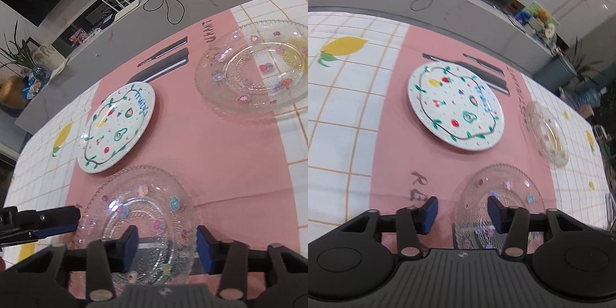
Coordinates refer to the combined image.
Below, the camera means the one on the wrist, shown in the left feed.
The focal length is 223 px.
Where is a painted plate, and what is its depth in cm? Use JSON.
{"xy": [117, 126], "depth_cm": 28.7}
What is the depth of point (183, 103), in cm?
23.6
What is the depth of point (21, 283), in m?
0.053
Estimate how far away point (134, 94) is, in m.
0.296
